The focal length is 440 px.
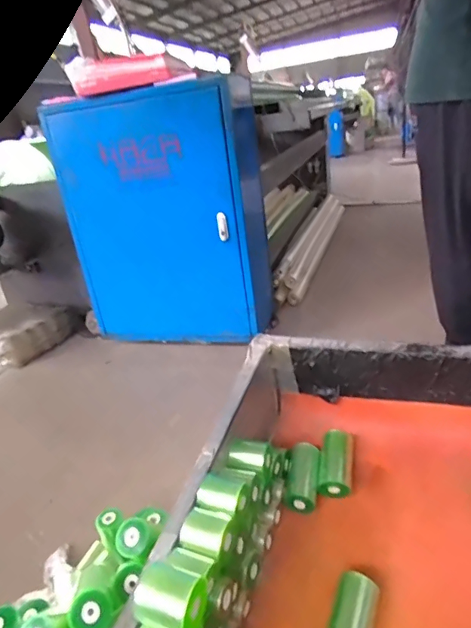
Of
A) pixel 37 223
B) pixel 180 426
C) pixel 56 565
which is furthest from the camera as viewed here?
pixel 37 223

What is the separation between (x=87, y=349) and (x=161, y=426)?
0.673 metres

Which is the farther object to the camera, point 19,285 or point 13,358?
point 19,285

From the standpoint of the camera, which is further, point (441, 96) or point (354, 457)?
point (441, 96)

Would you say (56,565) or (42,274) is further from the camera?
(42,274)

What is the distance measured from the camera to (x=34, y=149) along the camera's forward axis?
6.269ft

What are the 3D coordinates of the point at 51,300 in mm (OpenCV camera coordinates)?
(-846, -61, 2035)

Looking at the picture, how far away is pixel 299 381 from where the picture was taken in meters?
1.007

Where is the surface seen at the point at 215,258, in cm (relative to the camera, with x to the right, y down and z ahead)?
(-6.7, -18.6, 148.7)

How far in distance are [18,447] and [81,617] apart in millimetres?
941

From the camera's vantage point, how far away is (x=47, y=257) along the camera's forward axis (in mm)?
1928

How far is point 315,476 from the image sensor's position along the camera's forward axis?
0.861m

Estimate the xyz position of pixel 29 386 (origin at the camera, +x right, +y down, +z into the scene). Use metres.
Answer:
(-0.766, 0.270, 1.640)

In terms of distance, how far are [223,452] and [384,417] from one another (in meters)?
0.369

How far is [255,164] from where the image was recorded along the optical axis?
1.556 m

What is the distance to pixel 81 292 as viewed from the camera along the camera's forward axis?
2.015 meters

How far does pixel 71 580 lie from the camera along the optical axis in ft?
2.539

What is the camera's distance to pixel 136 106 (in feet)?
4.156

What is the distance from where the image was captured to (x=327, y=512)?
0.814 m

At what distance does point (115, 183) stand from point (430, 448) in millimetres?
1190

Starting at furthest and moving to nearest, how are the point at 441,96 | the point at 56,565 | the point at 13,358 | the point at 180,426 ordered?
the point at 13,358 → the point at 180,426 → the point at 441,96 → the point at 56,565

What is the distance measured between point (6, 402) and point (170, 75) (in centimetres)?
121.5

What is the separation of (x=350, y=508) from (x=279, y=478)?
14.1 centimetres
